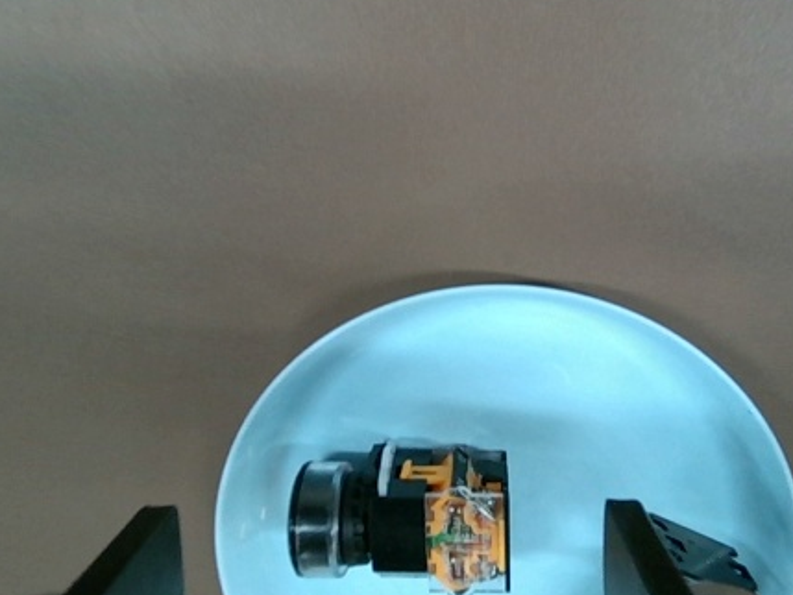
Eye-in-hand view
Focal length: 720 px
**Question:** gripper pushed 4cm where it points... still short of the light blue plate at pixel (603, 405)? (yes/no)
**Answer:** yes

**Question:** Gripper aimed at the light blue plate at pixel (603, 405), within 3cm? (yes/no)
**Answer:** no

